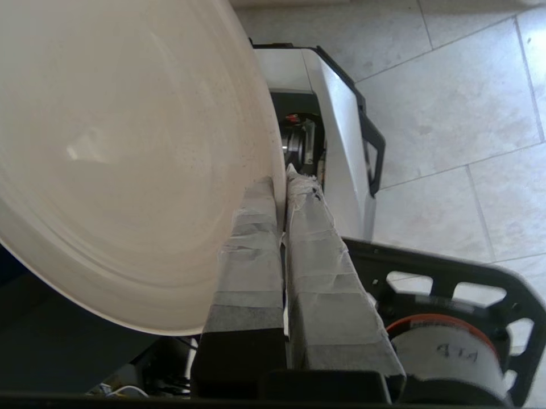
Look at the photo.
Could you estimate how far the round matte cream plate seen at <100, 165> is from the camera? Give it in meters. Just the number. 0.20
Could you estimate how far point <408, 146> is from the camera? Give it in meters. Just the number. 1.11
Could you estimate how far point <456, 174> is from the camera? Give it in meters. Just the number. 1.11
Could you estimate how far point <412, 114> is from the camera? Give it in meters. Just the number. 1.07
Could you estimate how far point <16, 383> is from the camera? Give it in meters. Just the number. 0.26
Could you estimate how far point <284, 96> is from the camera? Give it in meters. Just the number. 0.90
